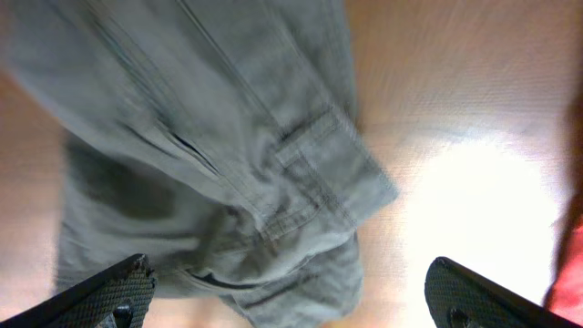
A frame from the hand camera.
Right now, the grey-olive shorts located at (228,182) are 192 mm from the gripper tips.
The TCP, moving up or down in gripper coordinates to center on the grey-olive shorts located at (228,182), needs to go 61 mm down.
